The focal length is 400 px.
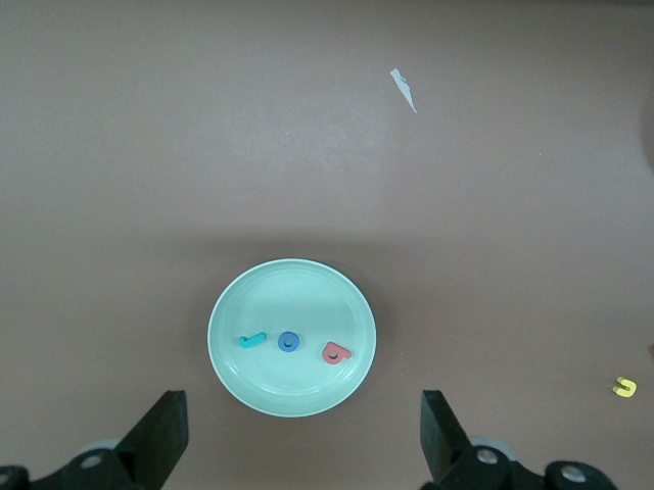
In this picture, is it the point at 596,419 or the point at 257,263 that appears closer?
the point at 257,263

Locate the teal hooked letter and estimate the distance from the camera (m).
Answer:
(250, 341), 0.478 m

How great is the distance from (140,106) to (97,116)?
49mm

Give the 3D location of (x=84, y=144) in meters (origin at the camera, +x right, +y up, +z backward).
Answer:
(-0.275, 0.118, -0.440)

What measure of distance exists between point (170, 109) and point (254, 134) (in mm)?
97

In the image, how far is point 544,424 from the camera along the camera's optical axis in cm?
53.4

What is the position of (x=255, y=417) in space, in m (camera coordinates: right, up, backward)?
(-0.095, -0.216, -0.508)

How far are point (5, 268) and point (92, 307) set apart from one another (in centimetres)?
10.6

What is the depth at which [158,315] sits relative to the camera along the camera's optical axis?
0.478m

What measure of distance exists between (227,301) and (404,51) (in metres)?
0.350

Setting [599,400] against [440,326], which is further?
[599,400]

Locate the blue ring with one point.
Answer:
[289, 342]

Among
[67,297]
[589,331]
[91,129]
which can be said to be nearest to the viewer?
[91,129]

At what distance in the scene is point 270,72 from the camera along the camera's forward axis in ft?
1.437

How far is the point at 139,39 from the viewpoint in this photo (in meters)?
0.424

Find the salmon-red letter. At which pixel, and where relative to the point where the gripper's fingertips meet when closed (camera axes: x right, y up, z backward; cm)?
(333, 353), offset (1.5, -6.7, -32.8)

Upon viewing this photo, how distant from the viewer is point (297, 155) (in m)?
0.455

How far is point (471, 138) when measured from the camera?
0.463 meters

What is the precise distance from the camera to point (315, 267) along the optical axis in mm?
460

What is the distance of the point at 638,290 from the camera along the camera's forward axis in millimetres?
508
